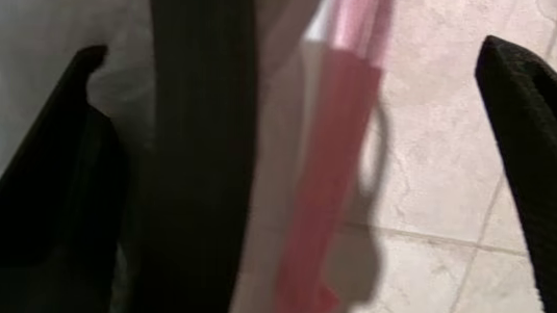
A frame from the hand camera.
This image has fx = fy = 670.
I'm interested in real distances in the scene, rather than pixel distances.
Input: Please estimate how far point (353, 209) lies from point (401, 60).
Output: 10.0 cm.
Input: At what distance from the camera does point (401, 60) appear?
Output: 39.8 cm.
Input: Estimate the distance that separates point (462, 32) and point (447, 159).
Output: 8.2 cm.
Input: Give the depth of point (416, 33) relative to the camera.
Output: 39.3 cm.
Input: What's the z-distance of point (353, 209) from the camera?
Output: 43.2 cm.
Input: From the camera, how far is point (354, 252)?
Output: 44.5 cm.
